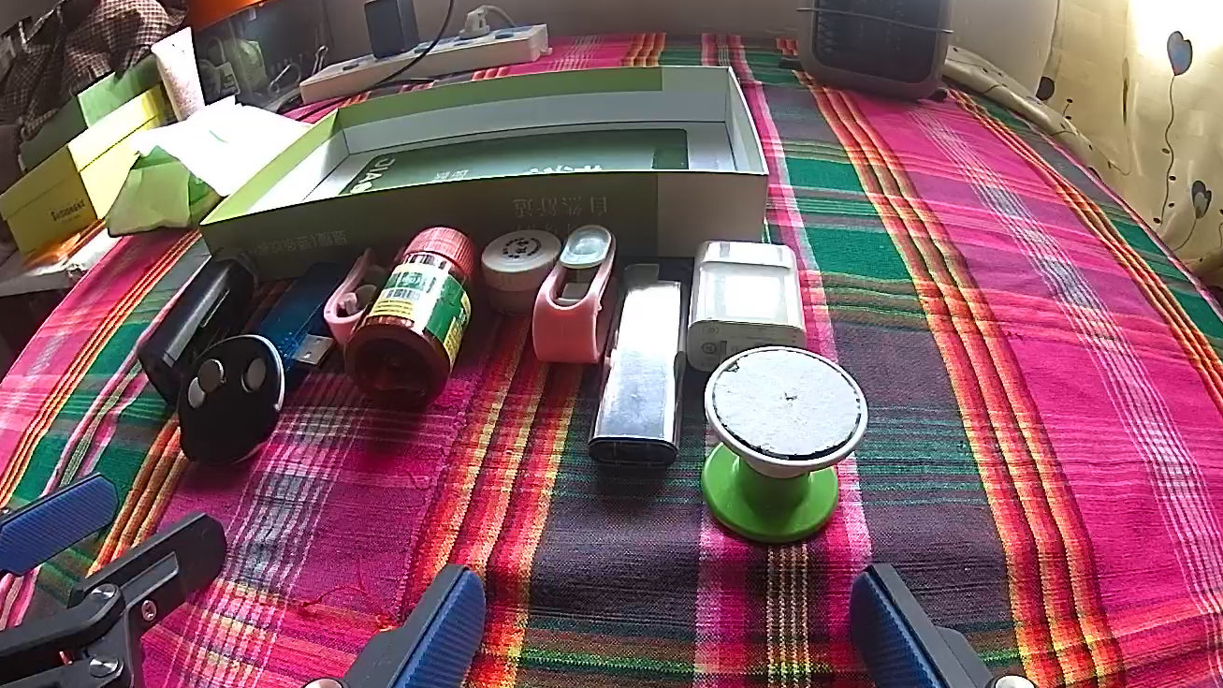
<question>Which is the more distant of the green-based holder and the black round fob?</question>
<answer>black round fob</answer>
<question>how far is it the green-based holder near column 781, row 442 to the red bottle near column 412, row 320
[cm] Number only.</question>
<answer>10.0</answer>
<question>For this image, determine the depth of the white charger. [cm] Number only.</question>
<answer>16.0</answer>
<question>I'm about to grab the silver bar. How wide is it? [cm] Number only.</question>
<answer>2.1</answer>
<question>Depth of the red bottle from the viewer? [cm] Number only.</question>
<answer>14.1</answer>
